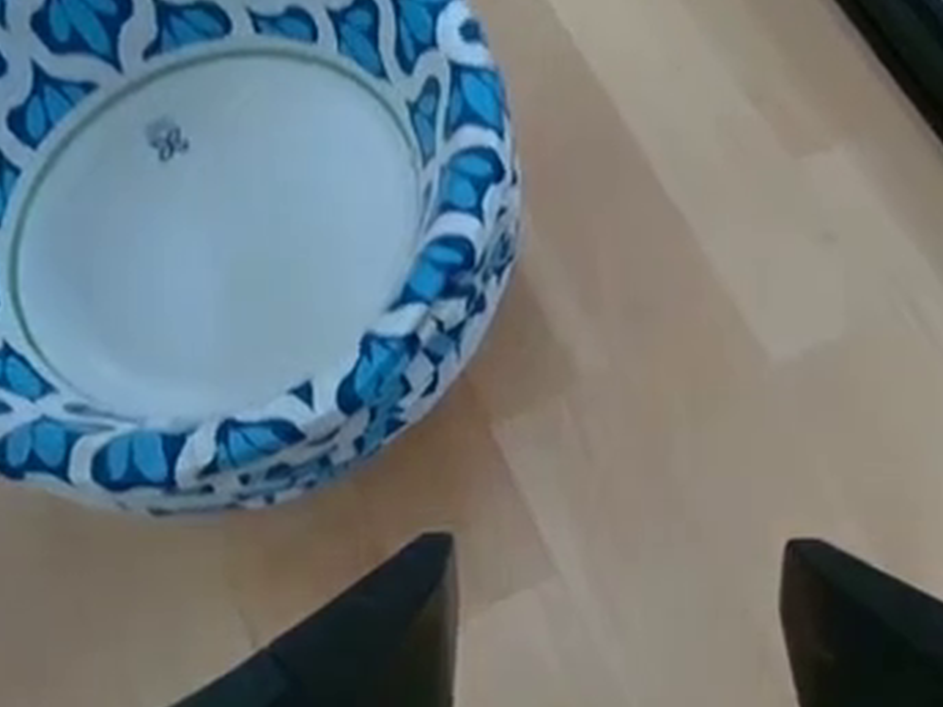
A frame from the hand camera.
<question>For a straight-on approach to the bowl at pixel (187, 253), what lateral and vertical repositioning does the gripper need first? Roughly is fine.</question>
<answer>Left: 0.12 m / up: 0.02 m</answer>
